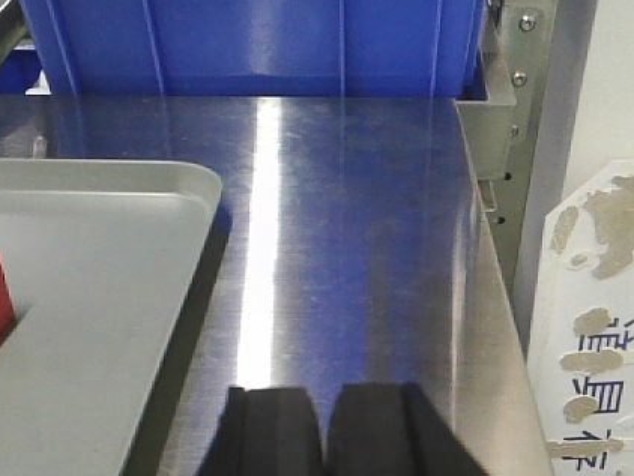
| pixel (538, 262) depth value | 80.7 centimeters |
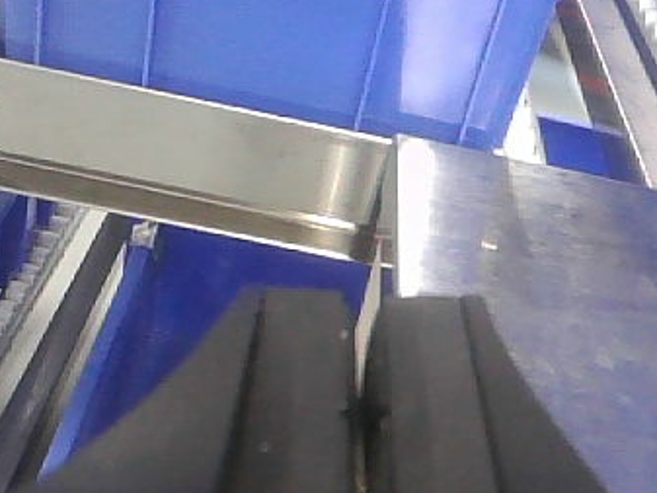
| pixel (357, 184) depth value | 62.1 centimeters |
